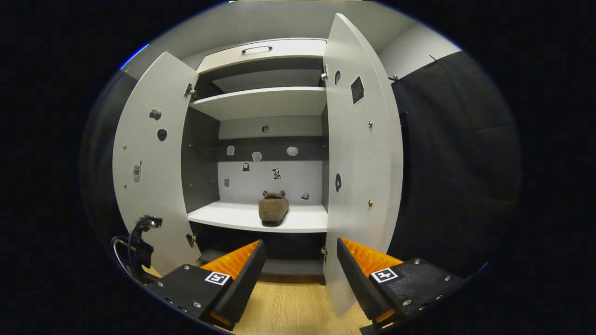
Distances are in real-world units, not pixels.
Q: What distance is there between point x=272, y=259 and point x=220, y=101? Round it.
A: 70 centimetres
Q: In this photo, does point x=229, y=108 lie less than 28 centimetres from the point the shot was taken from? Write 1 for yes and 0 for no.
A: 0
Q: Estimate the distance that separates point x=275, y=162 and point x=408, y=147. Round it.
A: 90 centimetres
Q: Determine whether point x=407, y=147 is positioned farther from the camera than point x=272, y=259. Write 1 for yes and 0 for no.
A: 1
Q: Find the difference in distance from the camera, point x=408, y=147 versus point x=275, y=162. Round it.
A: 16 centimetres
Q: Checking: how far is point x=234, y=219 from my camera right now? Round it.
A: 44 centimetres
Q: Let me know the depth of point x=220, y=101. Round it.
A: 43 centimetres
